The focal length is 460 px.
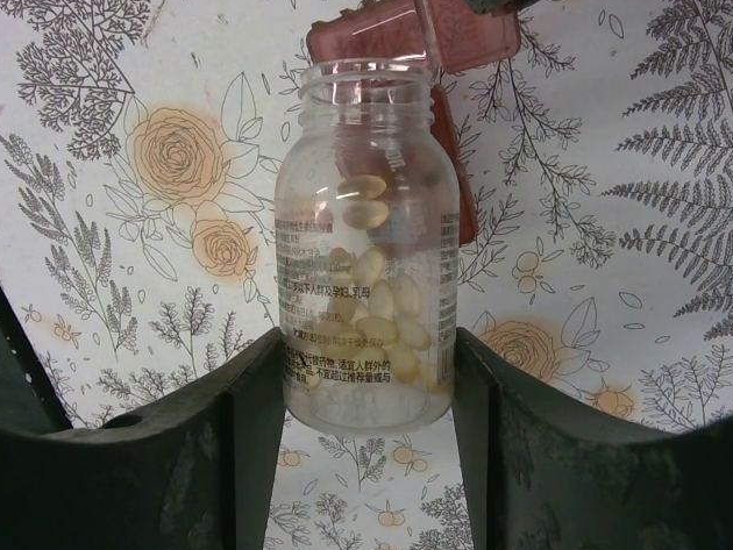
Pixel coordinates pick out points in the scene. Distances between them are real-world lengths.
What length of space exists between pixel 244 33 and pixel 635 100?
0.15 meters

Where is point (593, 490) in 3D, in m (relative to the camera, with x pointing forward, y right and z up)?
(0.052, 0.027, -0.025)

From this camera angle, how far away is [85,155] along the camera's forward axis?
0.19 meters

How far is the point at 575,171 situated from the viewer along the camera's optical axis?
18.0cm

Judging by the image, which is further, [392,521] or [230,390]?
[392,521]

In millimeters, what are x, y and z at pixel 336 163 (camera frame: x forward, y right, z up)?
(108, -7, 26)

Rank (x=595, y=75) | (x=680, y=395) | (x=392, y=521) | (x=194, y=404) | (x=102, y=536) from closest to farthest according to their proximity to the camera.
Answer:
(x=102, y=536), (x=194, y=404), (x=595, y=75), (x=680, y=395), (x=392, y=521)

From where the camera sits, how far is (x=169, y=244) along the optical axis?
20.4cm

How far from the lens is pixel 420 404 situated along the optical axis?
117 millimetres

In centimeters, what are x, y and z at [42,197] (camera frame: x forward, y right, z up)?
(20.0, -14.3, 3.4)

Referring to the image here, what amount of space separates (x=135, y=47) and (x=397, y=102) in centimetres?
12.5

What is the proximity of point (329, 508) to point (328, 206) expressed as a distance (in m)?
0.21

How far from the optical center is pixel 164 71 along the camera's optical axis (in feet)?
0.58

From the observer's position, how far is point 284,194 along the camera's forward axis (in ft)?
0.38

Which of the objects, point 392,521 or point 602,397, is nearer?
point 602,397

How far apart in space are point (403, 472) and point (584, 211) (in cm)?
16.0

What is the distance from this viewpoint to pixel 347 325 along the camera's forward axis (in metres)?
0.11

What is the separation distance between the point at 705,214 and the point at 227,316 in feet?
0.69

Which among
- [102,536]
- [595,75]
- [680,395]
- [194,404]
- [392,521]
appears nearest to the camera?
[102,536]

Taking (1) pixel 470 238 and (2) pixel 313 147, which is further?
(1) pixel 470 238

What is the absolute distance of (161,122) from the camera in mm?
185

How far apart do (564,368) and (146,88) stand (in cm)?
21.8

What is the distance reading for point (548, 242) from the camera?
191 mm
